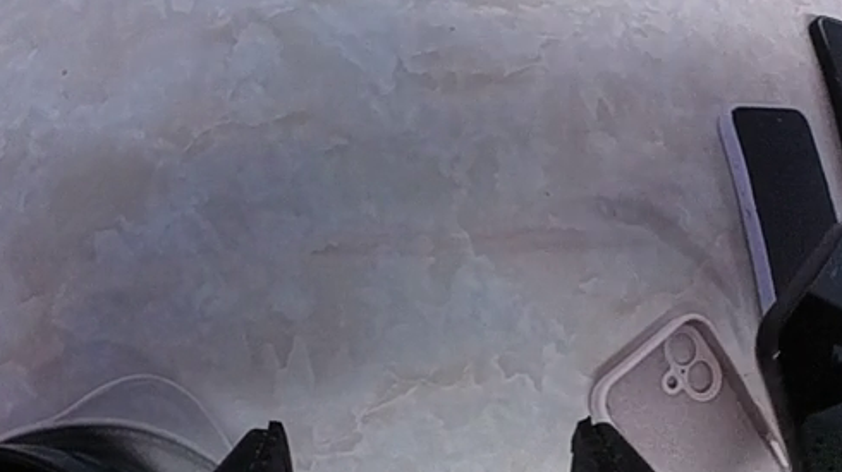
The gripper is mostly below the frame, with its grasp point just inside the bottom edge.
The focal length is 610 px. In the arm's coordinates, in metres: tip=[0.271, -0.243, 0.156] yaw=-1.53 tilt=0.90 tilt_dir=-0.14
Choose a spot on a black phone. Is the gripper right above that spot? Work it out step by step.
Black phone: pixel (835, 404)
Spot straight below the gripper: (347, 431)
Gap right in the image: about 0.149 m
Gap up in the image: about -0.005 m, ignoring height (the point only appears above the landing spot because of the viewpoint)
Image right, in the arm's axes = (cos(yaw), sin(yaw)) = (cos(-1.53), sin(-1.53)) = (0.041, -0.999)
Image up, in the arm's axes = (-sin(yaw), cos(yaw)) = (0.999, 0.041)
Move = gap right * image right + gap up * image up = 0.149 * (0.041, -0.999) + (-0.005) * (0.999, 0.041) = (0.001, -0.149) m
Goal = tip + move = (0.271, -0.243) + (0.001, -0.149) = (0.272, -0.392) m
Length of the move = sqrt(0.001^2 + (-0.149)^2) = 0.149 m
Lined up (within 0.02 m)? 0.149 >= 0.02, so no
